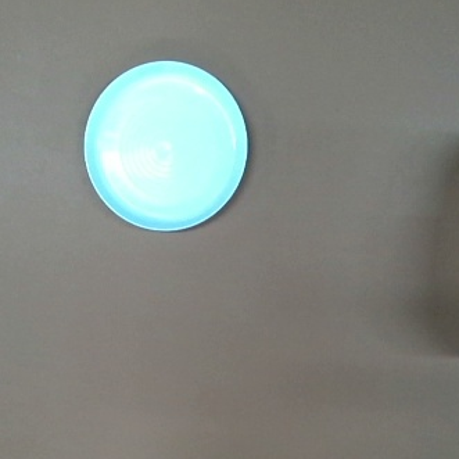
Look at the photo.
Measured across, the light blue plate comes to 0.184 m.
